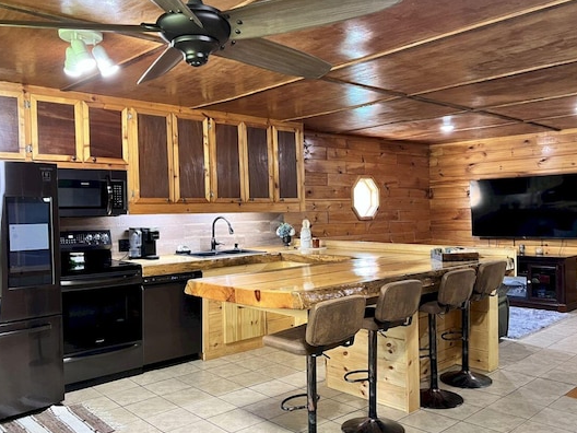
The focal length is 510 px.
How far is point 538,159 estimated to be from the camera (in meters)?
6.96

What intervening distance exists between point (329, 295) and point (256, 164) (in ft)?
9.88

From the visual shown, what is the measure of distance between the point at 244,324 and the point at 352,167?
2937 mm

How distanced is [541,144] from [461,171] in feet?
3.87

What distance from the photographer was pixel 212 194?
5.06m

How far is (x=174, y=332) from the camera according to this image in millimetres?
4458

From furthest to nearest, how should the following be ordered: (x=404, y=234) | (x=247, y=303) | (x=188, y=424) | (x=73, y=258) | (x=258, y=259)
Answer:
(x=404, y=234)
(x=258, y=259)
(x=73, y=258)
(x=188, y=424)
(x=247, y=303)

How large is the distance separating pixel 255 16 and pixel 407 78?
7.56ft

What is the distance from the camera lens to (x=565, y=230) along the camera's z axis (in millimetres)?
6647

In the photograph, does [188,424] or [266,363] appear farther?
[266,363]

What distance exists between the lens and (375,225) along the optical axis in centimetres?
717

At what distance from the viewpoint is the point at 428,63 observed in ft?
11.6

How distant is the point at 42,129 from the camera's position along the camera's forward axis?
159 inches

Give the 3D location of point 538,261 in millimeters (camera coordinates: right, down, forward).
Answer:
(3154, 574, 6504)

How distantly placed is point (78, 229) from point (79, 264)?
0.53 meters

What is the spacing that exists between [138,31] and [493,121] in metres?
5.04

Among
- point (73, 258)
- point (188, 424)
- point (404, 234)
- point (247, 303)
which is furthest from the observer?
point (404, 234)

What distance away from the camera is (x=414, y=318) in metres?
3.38

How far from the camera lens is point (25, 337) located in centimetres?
346

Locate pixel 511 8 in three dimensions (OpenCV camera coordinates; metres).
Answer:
(1.12, -1.04, 2.60)

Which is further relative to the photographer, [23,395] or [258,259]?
[258,259]

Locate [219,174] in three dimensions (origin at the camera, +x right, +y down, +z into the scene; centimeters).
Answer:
(-69, -42, 512)

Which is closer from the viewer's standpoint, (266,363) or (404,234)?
(266,363)
